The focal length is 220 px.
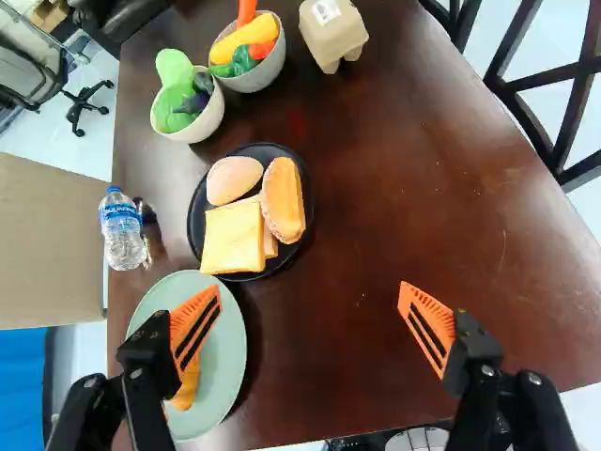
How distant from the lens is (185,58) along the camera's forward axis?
0.437 metres

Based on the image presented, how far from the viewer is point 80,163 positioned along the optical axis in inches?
80.68

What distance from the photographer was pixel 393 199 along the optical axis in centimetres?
33.0

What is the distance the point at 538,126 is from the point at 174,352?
30.19 inches

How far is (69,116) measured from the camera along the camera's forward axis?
7.042ft

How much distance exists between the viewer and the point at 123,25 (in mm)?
1562

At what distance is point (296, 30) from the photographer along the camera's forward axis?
0.489m

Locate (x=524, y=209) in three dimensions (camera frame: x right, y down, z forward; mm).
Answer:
(268, -31, 274)

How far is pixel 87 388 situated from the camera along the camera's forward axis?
9.5 cm

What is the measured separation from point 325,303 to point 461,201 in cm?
23.3

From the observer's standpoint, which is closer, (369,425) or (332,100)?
(369,425)

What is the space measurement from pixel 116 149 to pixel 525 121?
1.039 metres

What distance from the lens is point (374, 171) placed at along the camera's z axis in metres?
0.351

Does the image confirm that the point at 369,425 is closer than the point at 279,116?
Yes

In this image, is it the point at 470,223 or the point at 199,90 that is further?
the point at 199,90

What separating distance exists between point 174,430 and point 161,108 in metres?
0.556

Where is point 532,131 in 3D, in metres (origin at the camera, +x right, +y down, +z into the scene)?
(0.518, -0.241, 0.504)
